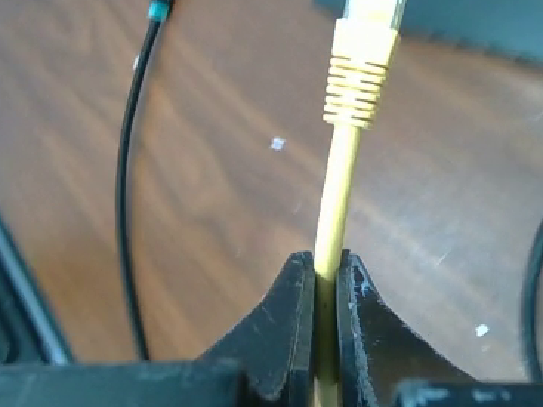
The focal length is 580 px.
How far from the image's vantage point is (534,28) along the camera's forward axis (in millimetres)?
221

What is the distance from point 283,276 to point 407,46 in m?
0.197

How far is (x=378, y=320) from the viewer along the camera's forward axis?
0.099 metres

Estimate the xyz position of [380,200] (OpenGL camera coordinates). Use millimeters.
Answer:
(55, 1, -289)

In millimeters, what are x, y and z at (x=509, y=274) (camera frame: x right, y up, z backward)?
(104, -31, -245)

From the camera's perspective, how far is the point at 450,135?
268mm

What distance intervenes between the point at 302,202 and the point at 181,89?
130 millimetres

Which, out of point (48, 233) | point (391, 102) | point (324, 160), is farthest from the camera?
point (48, 233)

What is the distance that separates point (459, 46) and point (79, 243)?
1.044ft

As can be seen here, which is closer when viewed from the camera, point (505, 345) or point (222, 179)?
point (505, 345)

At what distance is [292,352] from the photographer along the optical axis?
8.5 centimetres

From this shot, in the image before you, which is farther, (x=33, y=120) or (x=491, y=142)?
(x=33, y=120)

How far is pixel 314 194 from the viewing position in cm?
31.7

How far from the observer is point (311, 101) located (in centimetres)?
32.3

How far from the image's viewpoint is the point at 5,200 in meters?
0.536

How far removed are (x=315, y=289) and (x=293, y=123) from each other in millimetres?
217

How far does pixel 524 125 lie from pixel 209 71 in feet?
0.679

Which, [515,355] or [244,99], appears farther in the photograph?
[244,99]

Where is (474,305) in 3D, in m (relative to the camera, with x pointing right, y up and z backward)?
(0.091, -0.046, -0.255)

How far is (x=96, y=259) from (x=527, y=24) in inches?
13.23

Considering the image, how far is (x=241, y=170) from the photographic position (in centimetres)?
35.3

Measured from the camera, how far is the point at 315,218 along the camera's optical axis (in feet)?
1.032

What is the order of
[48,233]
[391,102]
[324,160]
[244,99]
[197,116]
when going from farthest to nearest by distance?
[48,233], [197,116], [244,99], [324,160], [391,102]
